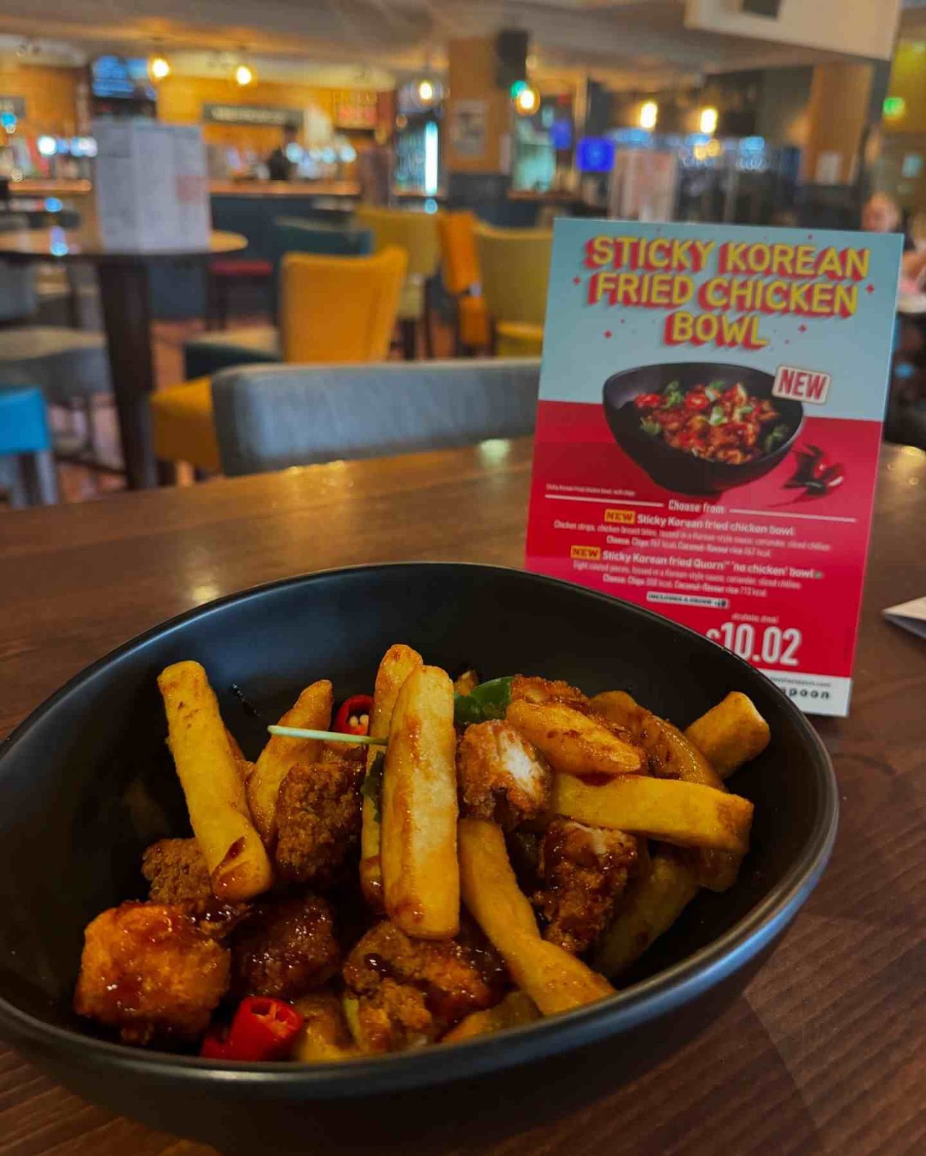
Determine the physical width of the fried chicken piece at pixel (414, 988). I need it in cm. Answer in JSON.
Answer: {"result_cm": 3.6}
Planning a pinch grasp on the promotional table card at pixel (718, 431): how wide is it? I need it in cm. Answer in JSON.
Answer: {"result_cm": 14.8}
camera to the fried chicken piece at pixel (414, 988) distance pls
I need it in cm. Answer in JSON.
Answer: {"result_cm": 40.5}
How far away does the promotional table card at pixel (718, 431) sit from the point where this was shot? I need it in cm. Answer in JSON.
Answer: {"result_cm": 57.9}
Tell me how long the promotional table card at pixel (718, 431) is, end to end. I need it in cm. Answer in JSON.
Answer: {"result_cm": 20.7}
